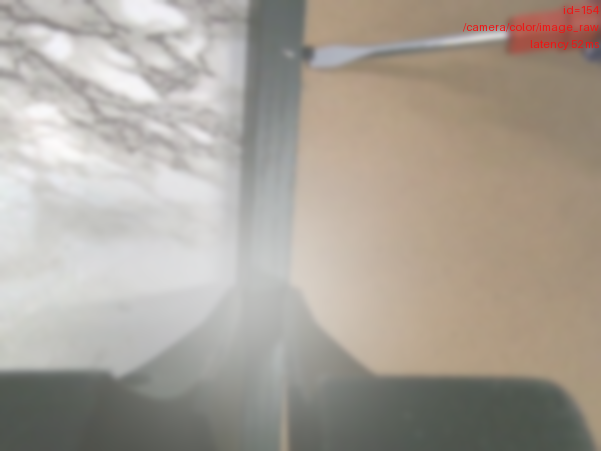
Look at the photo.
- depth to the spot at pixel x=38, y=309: 13.0 centimetres
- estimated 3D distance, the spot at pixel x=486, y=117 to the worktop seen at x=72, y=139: 15.4 centimetres
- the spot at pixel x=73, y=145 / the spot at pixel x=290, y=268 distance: 8.0 centimetres
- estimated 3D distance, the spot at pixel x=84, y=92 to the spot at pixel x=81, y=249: 4.9 centimetres
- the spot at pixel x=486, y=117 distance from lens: 17.8 centimetres
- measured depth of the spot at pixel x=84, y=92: 13.1 centimetres
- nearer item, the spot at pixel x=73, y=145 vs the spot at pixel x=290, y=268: The spot at pixel x=73, y=145
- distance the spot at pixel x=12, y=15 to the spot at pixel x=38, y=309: 8.6 centimetres
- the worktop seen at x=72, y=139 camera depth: 13.0 centimetres
